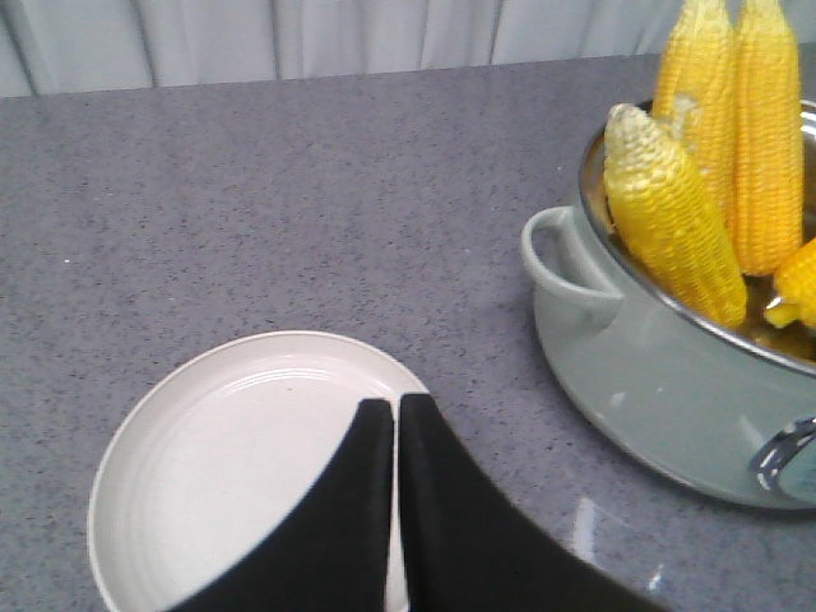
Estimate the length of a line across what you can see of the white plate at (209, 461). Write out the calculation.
Physical size: about 18.2 cm
Edges: (92, 566), (348, 338)
Apparent size = sqrt((348 - 92)^2 + (566 - 338)^2) = 343 px
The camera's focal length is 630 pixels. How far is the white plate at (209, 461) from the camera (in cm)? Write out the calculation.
Distance from the camera = focal length * physical size / apparent size = 630 * 18.2 / 343 = 33.4 cm
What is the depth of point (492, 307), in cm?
46.7
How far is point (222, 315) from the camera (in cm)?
45.0
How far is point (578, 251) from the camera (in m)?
0.34
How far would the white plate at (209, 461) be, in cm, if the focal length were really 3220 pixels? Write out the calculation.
Distance from the camera = focal length * physical size / apparent size = 3220 * 18.2 / 343 = 170.9 cm
